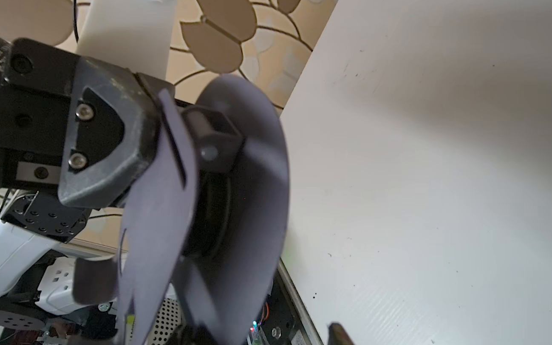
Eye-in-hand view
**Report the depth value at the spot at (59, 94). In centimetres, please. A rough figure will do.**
14 cm

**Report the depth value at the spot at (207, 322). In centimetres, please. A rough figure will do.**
9 cm

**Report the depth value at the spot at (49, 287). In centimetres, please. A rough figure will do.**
36 cm

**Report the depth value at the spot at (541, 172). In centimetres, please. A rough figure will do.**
22 cm

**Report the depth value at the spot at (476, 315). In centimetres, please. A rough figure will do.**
22 cm

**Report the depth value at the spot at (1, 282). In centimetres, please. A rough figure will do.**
33 cm

